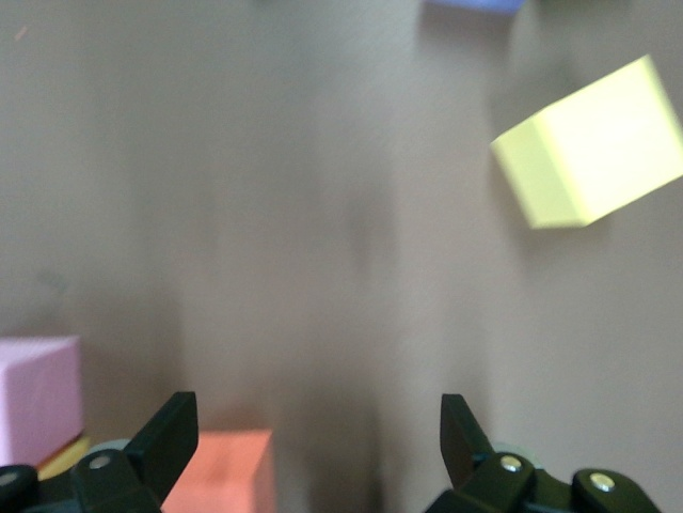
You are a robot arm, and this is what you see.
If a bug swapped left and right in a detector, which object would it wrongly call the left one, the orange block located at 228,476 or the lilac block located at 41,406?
the orange block
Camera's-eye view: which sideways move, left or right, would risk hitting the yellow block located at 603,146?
right
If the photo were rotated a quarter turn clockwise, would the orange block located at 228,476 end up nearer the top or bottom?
top
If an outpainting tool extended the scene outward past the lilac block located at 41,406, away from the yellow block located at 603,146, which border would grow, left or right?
left
